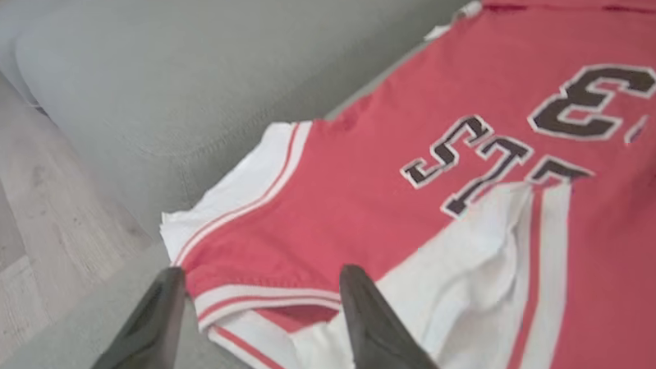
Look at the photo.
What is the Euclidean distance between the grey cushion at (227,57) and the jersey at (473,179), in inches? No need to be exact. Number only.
15

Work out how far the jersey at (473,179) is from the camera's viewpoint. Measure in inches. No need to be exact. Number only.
9

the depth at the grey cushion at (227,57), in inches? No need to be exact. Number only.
20

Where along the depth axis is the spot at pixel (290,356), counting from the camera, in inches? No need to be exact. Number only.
6

